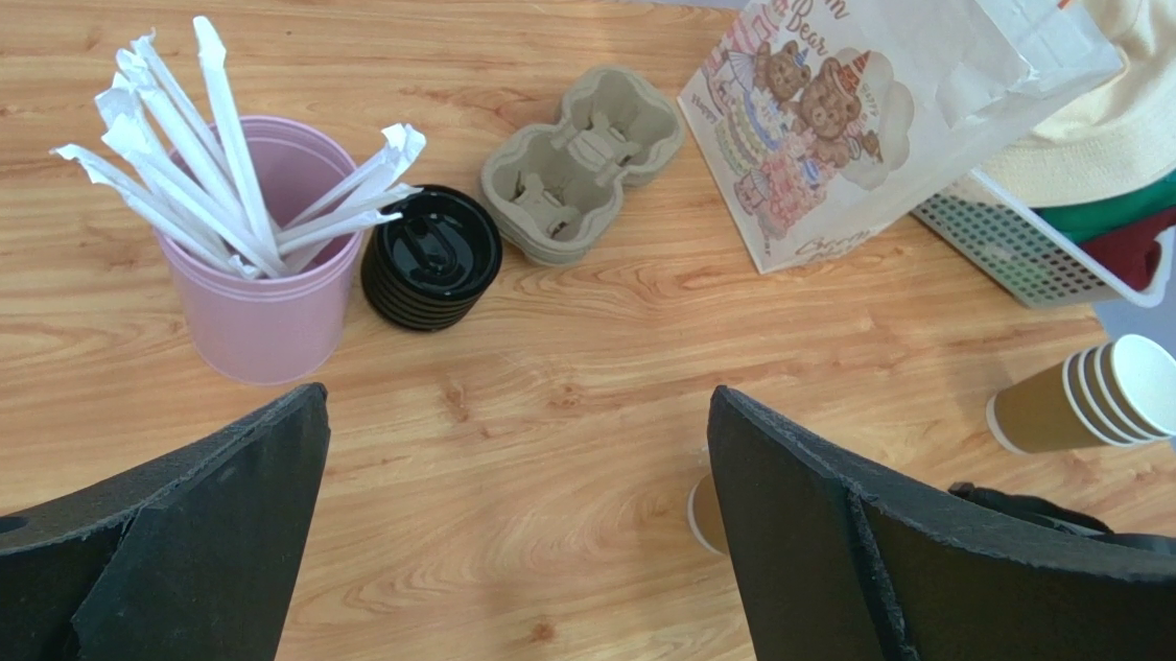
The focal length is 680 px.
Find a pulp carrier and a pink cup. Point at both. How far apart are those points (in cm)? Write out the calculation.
Pulp carrier: pixel (581, 166), depth ≈ 55.5 cm
Pink cup: pixel (259, 316), depth ≈ 36.7 cm
Offset across the image ≈ 22.8 cm
Depth offset = 55.5 - 36.7 = 18.8 cm
Total distance = sqrt(offset across the image^2 + depth offset^2) = sqrt(22.8^2 + 18.8^2) = 29.6 cm
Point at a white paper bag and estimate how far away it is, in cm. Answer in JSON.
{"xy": [847, 97], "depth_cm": 53.2}
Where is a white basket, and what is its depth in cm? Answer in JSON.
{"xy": [1012, 244], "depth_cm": 68.9}
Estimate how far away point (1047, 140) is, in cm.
63.3
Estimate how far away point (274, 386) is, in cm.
47.2
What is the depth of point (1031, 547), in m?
0.066
